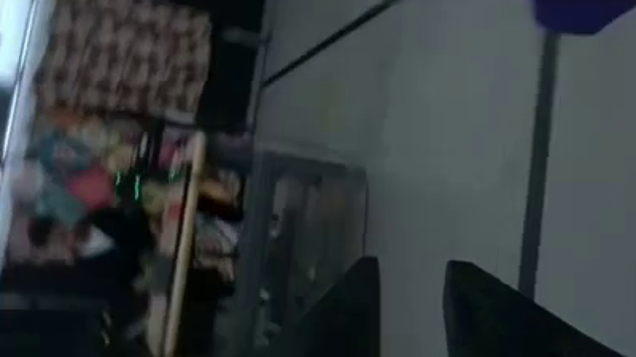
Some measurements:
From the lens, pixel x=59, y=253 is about 11 ft away.
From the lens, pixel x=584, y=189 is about 5 ft away.
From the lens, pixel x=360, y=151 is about 9 ft away.
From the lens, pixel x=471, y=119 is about 6 ft away.
